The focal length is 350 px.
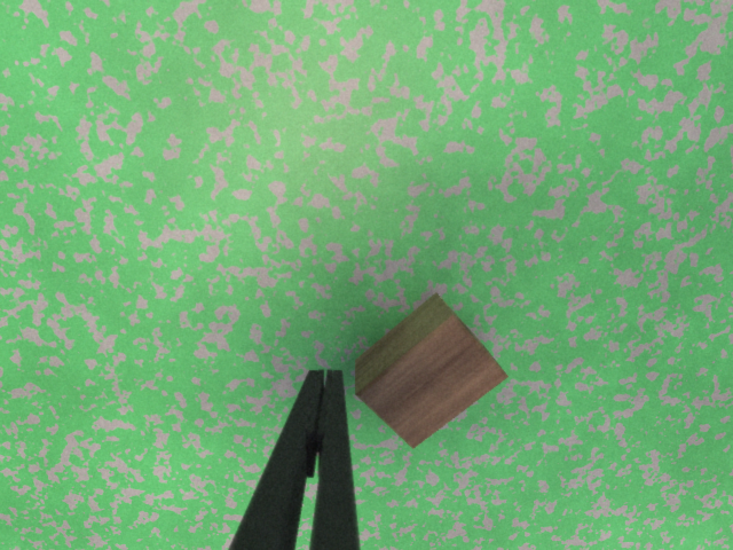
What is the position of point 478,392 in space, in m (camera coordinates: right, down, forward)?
(0.043, 0.046, 0.136)

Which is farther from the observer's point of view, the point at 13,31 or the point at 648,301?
the point at 648,301

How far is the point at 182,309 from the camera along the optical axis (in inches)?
6.03

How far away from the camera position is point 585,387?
171mm

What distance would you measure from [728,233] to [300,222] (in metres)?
0.19

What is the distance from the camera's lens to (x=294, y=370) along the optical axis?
0.535 feet

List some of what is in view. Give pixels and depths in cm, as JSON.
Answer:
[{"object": "block", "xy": [425, 371], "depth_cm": 13.3}]

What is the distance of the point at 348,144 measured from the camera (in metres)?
0.14

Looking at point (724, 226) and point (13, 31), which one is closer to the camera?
point (13, 31)

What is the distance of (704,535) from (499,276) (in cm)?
20.6

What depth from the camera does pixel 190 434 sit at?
0.17 m

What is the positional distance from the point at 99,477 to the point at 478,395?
0.620 feet

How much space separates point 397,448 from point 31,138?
0.20m

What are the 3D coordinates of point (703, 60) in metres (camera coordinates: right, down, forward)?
(0.130, -0.083, 0.135)

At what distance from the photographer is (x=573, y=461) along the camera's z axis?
183 millimetres

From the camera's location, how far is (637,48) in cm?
13.3

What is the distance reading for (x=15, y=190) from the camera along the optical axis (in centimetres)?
13.8
